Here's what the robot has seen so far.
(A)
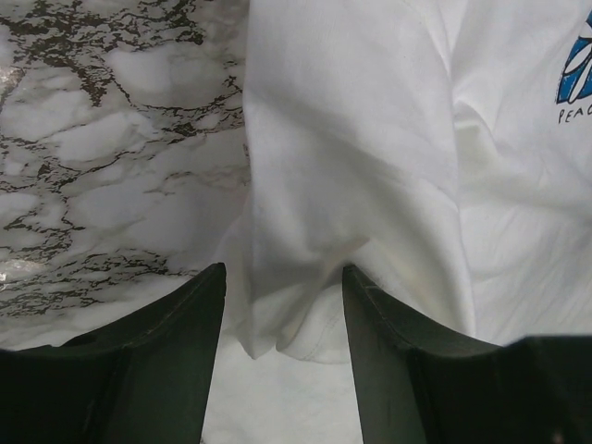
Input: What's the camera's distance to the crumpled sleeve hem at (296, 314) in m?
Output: Roughly 0.155 m from the viewpoint.
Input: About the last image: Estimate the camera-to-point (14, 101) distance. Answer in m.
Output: 0.110 m, roughly.
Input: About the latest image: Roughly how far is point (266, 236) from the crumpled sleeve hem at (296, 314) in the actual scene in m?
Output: Somewhere around 0.044 m.
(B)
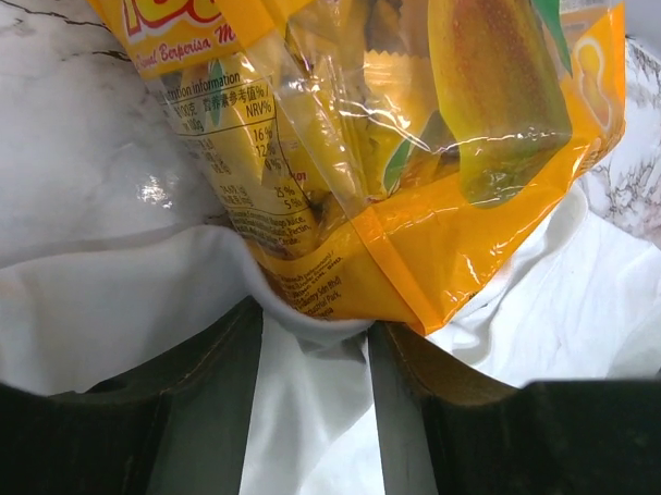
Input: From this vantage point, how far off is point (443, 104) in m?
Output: Its depth is about 0.099 m.
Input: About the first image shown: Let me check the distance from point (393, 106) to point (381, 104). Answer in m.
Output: My estimate is 0.005 m.
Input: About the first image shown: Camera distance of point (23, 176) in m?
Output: 0.119 m from the camera.
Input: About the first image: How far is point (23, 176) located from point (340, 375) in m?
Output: About 0.207 m apart.
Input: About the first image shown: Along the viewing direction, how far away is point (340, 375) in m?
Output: 0.242 m, roughly.
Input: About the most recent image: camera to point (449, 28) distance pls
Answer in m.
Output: It's 0.095 m away.
